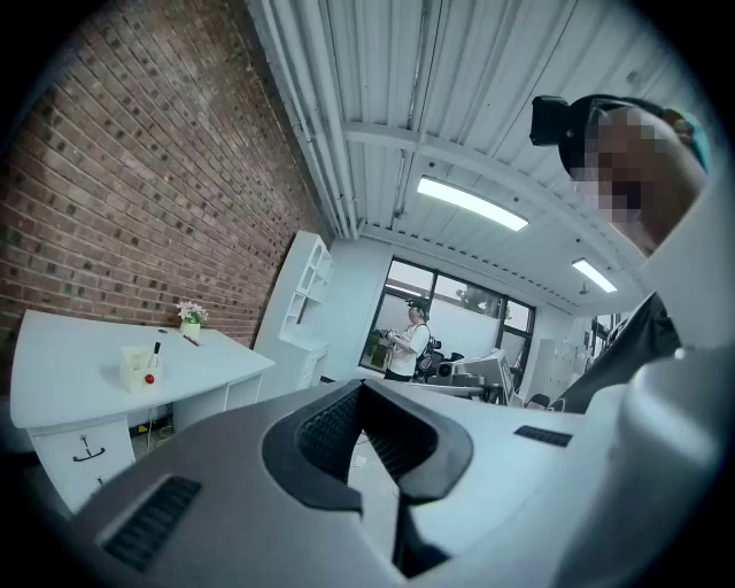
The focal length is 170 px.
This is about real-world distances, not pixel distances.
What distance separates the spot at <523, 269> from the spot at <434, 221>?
~6.8 ft
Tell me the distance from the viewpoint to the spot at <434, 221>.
~7.9 ft
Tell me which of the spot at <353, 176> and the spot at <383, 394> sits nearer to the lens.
The spot at <383, 394>
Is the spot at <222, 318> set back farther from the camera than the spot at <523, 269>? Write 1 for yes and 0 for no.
0
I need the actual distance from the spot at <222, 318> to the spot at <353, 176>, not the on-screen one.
~6.8 ft
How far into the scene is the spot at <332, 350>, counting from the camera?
~8.9 ft
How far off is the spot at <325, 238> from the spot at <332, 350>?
~6.1 ft
